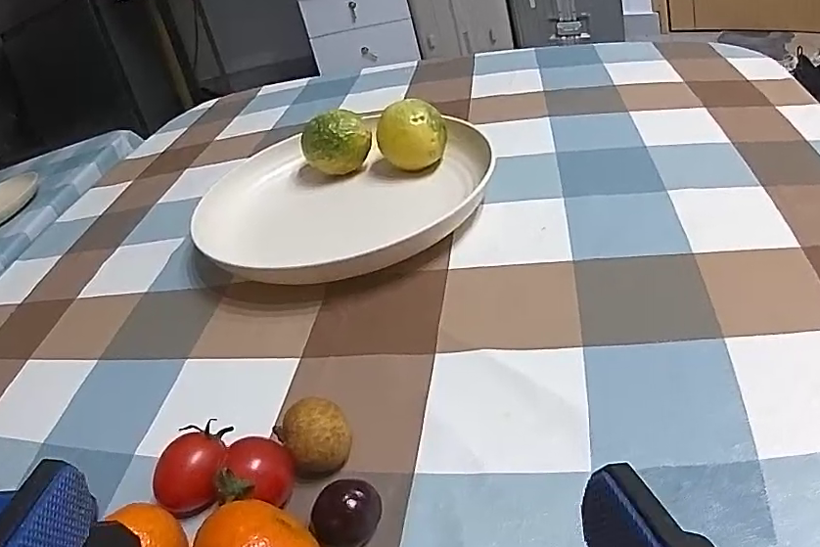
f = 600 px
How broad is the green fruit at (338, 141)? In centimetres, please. about 4.8 cm
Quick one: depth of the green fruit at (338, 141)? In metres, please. about 0.389 m
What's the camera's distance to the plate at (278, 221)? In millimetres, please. about 388 mm
